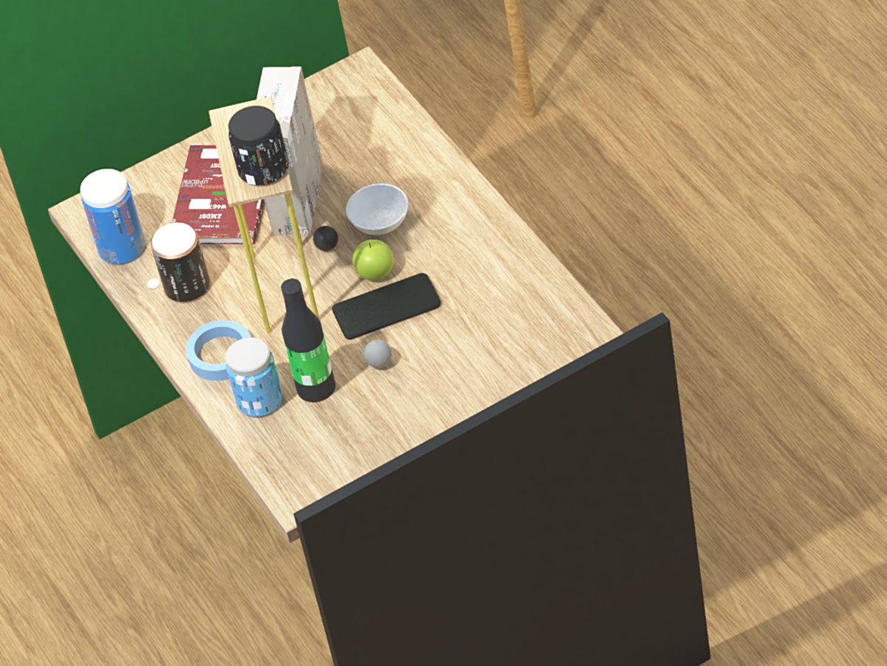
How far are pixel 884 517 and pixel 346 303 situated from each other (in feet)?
3.54

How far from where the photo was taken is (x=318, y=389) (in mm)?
4979

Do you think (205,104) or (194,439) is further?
(194,439)

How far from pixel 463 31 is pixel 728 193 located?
0.70m

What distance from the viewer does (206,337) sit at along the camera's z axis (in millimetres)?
5101

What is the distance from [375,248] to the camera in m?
5.11

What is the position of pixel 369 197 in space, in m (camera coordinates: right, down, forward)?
(-0.117, -0.213, 5.236)

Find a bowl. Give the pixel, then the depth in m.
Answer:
(377, 209), 5.239 m

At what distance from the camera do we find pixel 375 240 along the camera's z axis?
5129 millimetres

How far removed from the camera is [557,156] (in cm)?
625.5

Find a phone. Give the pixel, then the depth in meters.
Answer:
(386, 305), 5.097 meters

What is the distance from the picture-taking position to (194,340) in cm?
508.2

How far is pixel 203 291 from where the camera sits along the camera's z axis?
16.947ft

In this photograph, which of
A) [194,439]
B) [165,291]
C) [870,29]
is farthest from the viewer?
[870,29]

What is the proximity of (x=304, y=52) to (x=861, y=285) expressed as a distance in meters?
1.11

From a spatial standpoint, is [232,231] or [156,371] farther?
[156,371]

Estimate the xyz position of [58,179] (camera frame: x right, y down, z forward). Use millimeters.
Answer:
(-638, -254, 5489)

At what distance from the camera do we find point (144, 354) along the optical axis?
5.87 metres

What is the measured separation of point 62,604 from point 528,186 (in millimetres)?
1213
